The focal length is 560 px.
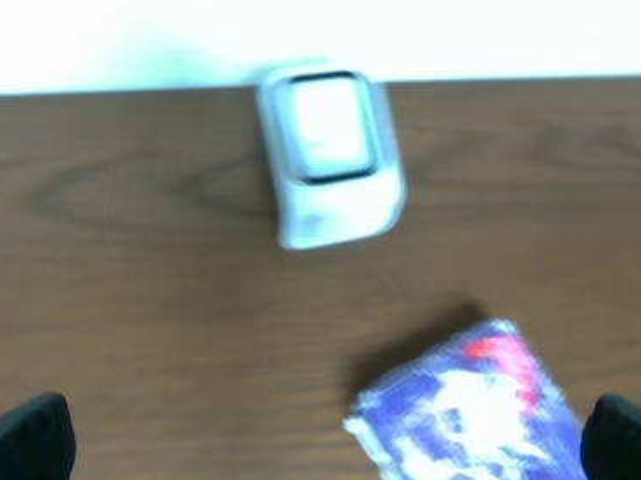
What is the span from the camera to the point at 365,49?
49.7cm

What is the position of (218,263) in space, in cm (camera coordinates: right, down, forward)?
(-7.9, 1.8, 43.5)

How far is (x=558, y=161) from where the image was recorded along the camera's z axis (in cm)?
53.2

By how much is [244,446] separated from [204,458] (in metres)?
0.027

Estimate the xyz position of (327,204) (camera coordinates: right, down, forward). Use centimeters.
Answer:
(0.5, -2.6, 40.3)

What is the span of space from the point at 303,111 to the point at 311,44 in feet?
0.341

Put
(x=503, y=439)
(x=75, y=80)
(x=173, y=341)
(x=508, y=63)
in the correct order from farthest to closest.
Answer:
(x=508, y=63) > (x=75, y=80) > (x=173, y=341) > (x=503, y=439)

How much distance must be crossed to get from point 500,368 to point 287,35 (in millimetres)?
311

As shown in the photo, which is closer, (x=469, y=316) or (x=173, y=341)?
(x=173, y=341)

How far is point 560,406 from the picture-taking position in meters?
0.370

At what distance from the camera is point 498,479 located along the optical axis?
1.130 feet

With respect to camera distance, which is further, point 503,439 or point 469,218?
point 469,218

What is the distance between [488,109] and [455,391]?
0.983ft

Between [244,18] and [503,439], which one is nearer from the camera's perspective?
[503,439]

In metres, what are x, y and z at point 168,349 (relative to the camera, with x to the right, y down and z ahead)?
(-0.108, 0.078, 0.403)

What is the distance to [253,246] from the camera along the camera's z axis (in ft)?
1.464

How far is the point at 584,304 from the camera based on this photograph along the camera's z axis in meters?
0.472

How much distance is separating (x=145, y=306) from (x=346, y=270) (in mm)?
155

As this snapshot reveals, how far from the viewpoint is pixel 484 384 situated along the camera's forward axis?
0.367 metres

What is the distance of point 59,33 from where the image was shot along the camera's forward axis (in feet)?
1.405

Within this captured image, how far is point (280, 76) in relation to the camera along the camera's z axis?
0.421m

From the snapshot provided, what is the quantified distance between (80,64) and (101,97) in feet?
0.103

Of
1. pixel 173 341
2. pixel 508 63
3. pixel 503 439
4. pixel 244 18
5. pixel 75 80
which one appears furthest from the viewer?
pixel 508 63
